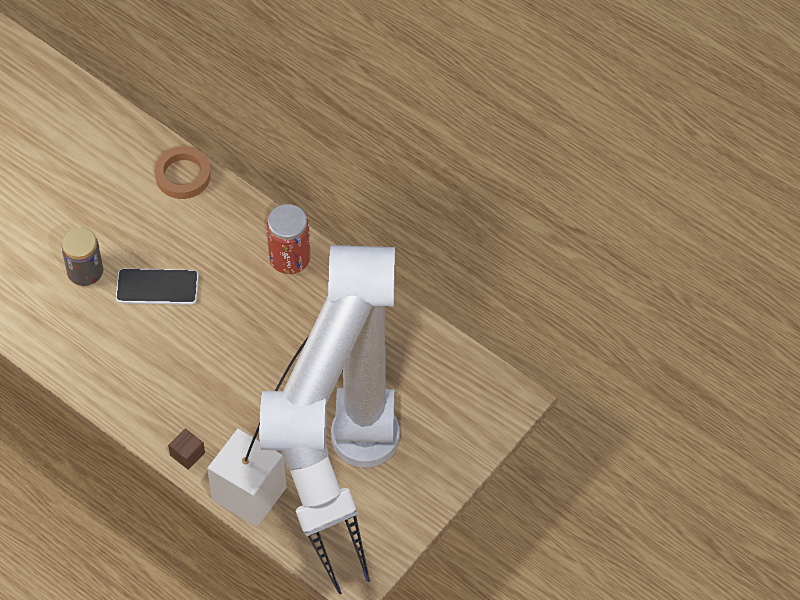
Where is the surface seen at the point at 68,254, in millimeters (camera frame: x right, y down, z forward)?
(-638, -88, 4604)

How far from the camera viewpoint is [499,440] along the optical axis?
453.0 cm

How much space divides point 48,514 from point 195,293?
83.7 cm

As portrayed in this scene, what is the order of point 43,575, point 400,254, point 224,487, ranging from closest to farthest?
1. point 224,487
2. point 43,575
3. point 400,254

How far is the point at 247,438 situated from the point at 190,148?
0.74 meters

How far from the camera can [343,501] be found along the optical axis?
4017mm

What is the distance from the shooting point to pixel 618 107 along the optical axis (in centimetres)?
580.7

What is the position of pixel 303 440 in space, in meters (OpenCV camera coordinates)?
(-0.159, 0.232, 3.946)

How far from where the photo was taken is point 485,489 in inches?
208.21

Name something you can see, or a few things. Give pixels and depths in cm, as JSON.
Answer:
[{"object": "jar", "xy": [288, 239], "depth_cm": 459.9}]

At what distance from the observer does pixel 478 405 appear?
4567 mm

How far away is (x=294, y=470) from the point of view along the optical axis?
3.98 metres

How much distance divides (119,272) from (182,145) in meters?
0.33

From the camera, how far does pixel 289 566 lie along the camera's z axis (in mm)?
4397

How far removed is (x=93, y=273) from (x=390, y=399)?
67.4 cm

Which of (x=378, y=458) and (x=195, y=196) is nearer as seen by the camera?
(x=378, y=458)

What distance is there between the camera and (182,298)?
4673mm

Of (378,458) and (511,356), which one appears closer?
(378,458)
